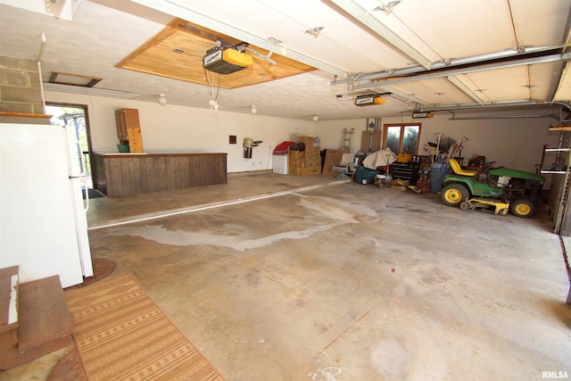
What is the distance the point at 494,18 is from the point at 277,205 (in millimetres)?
4376

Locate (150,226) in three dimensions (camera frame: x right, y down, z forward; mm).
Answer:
(-2236, 590, 4074)

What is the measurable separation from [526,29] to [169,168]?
687 centimetres

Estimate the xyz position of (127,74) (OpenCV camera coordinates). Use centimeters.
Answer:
(-261, -191, 407)

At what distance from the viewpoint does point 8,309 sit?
170 centimetres

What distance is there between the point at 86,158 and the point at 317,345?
28.9 ft

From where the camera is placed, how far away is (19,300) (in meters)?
1.99

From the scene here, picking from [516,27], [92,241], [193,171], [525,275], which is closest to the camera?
[516,27]

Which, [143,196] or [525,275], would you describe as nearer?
[525,275]

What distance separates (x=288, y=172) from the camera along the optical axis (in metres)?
10.2

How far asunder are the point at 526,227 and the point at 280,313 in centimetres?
501

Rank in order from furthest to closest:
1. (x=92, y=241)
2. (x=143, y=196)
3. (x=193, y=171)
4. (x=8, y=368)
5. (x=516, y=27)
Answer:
(x=193, y=171), (x=143, y=196), (x=92, y=241), (x=516, y=27), (x=8, y=368)

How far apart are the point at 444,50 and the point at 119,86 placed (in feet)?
18.3

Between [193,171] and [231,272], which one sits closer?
[231,272]

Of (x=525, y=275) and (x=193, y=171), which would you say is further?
(x=193, y=171)

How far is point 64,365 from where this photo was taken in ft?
5.25

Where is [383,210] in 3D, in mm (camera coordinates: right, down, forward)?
(2120, 426, 5344)

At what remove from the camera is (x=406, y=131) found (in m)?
9.12

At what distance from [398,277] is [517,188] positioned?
4.78m

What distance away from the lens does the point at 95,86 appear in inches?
201

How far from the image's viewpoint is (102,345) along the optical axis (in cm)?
175

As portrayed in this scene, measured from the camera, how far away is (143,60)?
3340mm

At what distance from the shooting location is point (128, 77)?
167 inches
